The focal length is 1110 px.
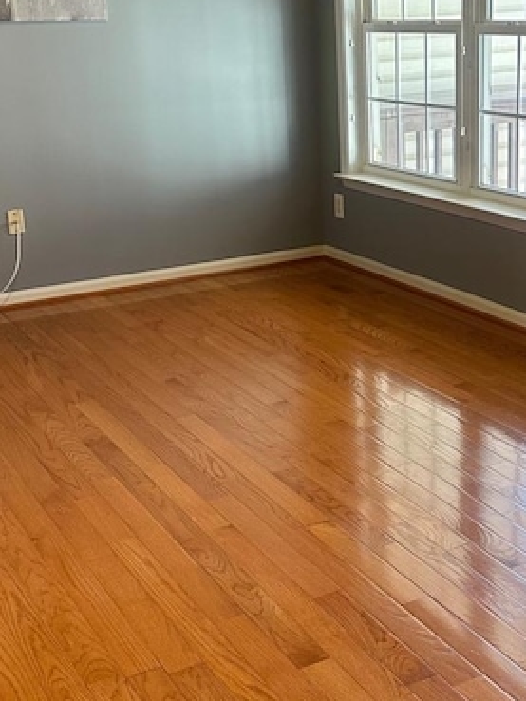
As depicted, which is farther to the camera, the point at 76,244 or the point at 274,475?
the point at 76,244

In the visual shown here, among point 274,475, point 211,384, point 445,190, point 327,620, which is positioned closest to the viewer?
point 327,620

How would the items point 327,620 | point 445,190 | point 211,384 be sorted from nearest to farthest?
point 327,620, point 211,384, point 445,190

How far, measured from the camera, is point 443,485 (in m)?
3.11

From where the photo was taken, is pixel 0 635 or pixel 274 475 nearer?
pixel 0 635

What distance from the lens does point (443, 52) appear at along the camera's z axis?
4.69 m

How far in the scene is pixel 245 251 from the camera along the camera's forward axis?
5.58 meters

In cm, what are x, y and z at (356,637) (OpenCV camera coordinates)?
(20, 62, 244)

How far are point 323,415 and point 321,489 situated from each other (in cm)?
55

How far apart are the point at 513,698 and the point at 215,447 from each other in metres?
1.47

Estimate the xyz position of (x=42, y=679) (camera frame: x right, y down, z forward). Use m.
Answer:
(-0.45, 0.68, 2.39)

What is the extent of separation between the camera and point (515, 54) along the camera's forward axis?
426 centimetres

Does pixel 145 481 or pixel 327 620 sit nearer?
pixel 327 620

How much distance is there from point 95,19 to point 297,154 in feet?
4.03

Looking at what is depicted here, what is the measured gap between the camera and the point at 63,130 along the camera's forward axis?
5.01m

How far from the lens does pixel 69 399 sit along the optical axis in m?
3.92

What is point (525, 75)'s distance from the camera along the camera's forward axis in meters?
4.23

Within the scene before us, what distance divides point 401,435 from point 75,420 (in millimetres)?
1085

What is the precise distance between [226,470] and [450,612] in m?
0.98

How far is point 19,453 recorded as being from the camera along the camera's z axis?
11.5 ft

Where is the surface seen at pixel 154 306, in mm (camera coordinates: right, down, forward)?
(-478, -199, 5011)

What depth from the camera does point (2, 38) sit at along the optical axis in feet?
15.7

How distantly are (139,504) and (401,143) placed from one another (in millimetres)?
2633
